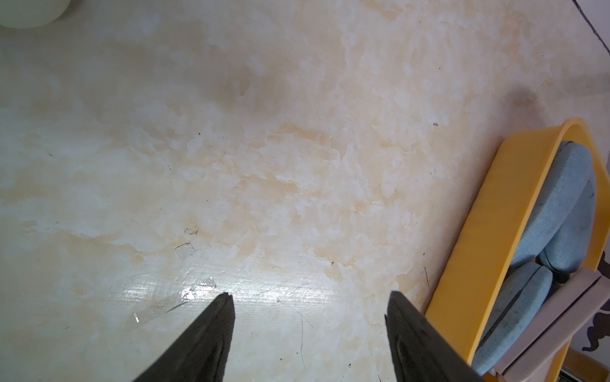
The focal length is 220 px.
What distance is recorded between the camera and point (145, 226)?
0.17 m

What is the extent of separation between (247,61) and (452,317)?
33.5 centimetres

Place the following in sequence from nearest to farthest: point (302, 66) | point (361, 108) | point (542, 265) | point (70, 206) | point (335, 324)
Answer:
point (70, 206) → point (302, 66) → point (361, 108) → point (335, 324) → point (542, 265)

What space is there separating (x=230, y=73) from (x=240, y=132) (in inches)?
1.72

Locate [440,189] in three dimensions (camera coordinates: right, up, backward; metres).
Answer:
(0.178, 0.002, -0.289)

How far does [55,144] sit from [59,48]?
56mm

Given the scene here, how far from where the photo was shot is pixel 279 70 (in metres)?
0.19

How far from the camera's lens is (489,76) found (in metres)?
0.30

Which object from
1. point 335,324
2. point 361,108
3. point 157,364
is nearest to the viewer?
point 157,364

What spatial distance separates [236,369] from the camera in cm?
20.9

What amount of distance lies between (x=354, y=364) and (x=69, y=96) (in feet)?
1.14

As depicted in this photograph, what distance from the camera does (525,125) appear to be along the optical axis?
0.35 m

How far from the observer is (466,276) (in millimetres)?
270

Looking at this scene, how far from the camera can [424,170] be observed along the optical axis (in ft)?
0.90

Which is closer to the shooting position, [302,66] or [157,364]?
[157,364]

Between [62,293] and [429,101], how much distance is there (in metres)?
0.37

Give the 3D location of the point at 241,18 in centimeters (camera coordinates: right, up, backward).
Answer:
(-5.1, 13.0, -17.4)

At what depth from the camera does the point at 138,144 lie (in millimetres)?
159

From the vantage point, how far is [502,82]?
0.31 m

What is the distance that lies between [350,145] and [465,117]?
186mm

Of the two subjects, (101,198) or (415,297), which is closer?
(101,198)

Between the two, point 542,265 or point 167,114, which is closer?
point 167,114

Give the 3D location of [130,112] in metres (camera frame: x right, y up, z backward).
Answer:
(-0.123, 0.052, -0.154)
